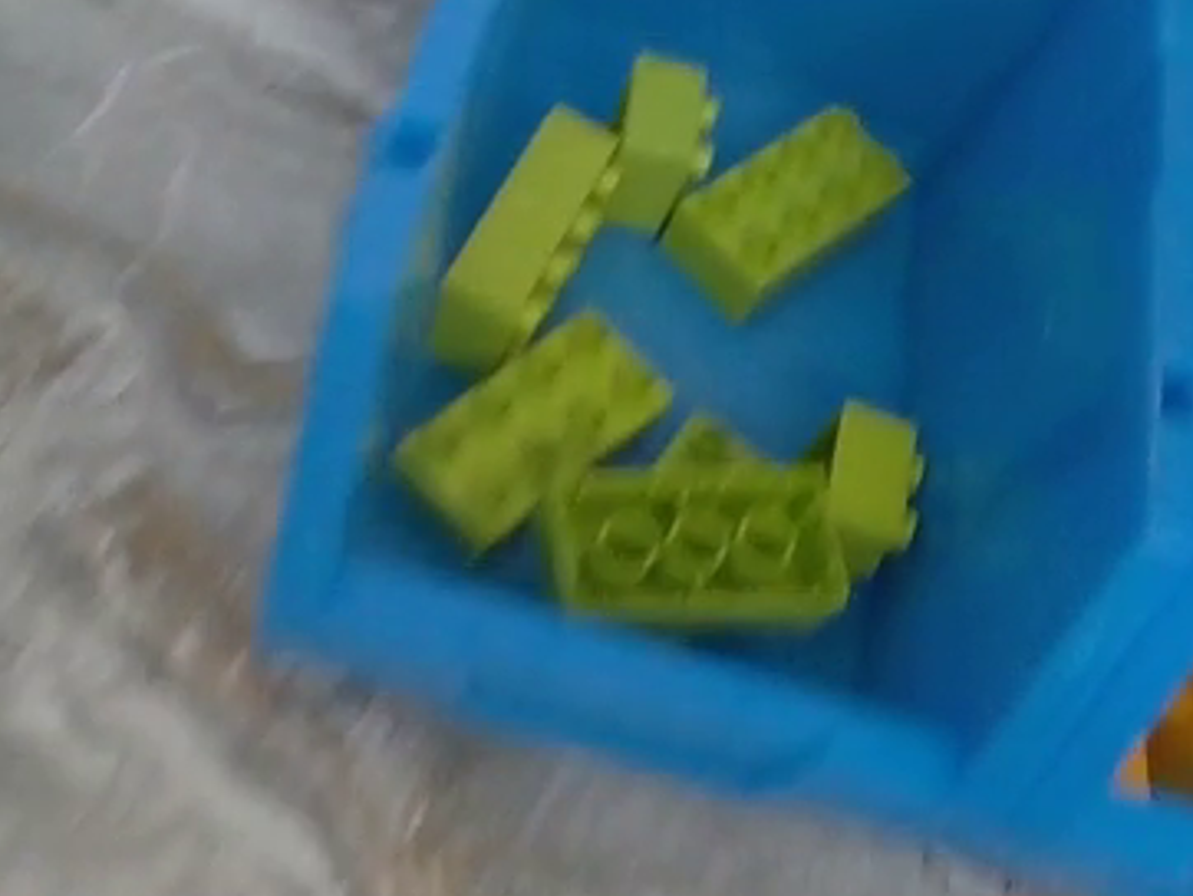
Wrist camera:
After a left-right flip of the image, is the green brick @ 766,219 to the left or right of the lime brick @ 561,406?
Left.
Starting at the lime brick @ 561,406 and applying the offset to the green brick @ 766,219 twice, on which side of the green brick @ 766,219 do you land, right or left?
Right.
